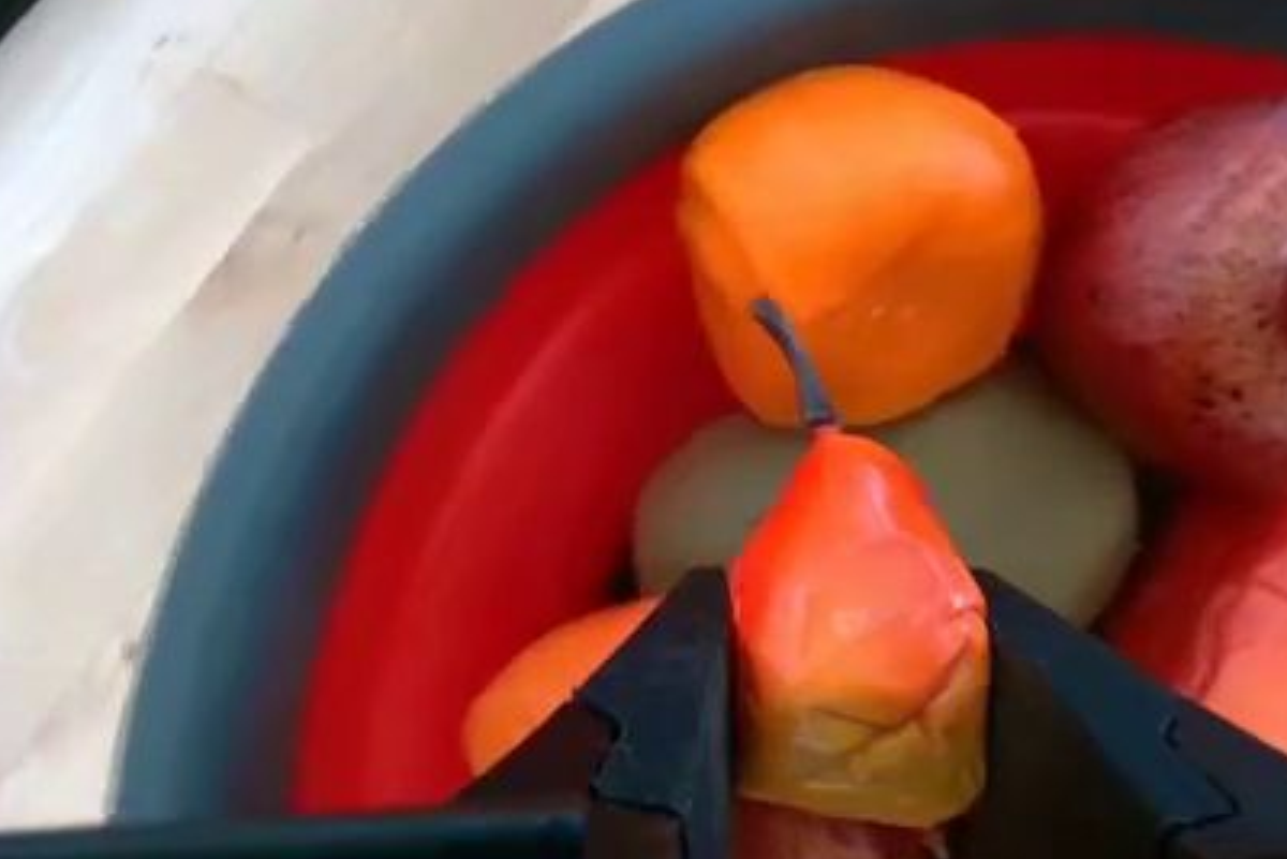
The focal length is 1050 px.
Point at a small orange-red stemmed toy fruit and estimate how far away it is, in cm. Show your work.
Pixel: (854, 638)
Opposite edges: (731, 564), (963, 564)
Span in the image = 963 - 731 = 232 px
Actual span ≈ 2.2 cm
Depth = focal length × actual span / span in the image = 1050 × 2.2 / 232 = 10.0 cm
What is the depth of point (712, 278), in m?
0.117
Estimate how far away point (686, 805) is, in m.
0.061
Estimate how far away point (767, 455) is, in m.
0.131
